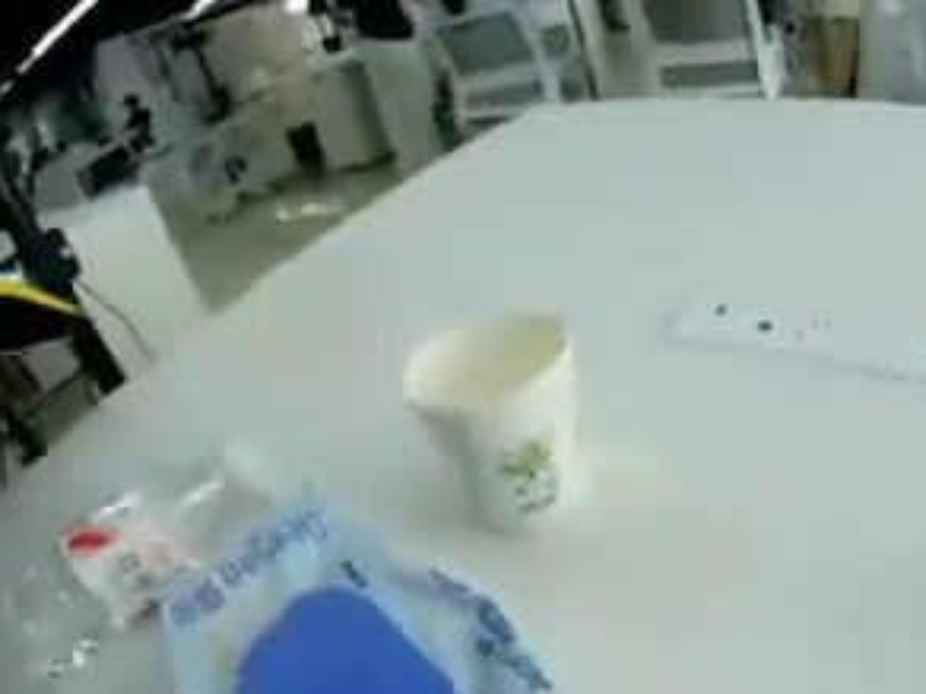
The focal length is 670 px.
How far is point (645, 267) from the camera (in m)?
0.46
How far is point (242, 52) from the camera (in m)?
4.72
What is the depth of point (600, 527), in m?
0.29
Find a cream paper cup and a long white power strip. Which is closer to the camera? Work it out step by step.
Cream paper cup: at (483, 423), depth ~ 25.4 cm
Long white power strip: at (708, 315), depth ~ 38.7 cm
Comparison: 25.4 < 38.7
Closer to the camera: cream paper cup
